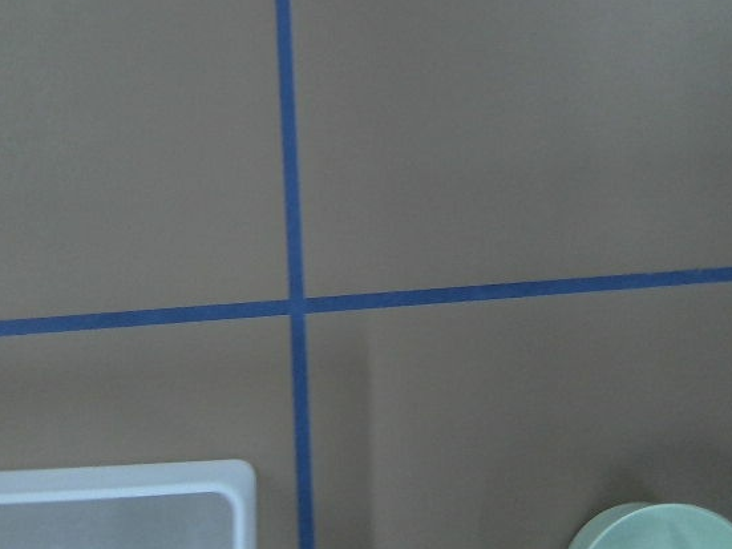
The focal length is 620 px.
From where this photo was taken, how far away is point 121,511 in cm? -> 38.5 centimetres
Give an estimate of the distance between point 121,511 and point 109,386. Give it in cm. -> 7.8 centimetres
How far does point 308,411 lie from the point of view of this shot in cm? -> 39.9 centimetres
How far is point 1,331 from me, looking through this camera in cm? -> 39.4 centimetres
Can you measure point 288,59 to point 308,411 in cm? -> 23.8 centimetres
